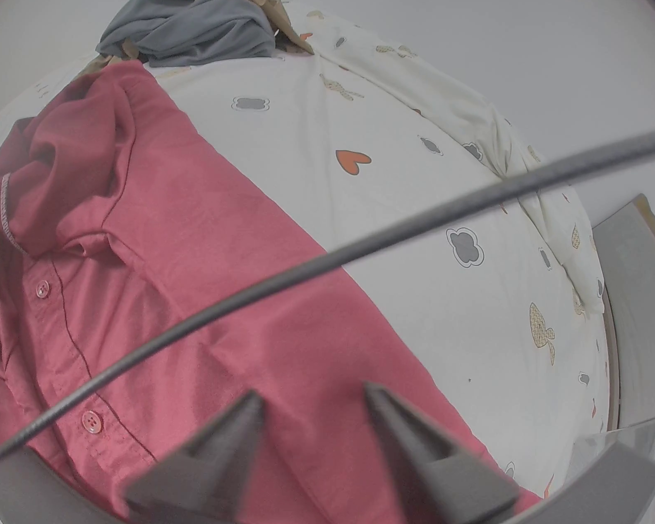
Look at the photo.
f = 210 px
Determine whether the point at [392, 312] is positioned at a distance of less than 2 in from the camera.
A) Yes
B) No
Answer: B) No
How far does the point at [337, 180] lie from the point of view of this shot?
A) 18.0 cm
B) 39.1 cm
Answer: A) 18.0 cm
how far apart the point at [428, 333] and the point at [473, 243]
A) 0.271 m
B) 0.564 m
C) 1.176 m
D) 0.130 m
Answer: D) 0.130 m
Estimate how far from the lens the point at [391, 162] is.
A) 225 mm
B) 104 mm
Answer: A) 225 mm
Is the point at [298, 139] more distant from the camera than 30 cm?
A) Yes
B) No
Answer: B) No
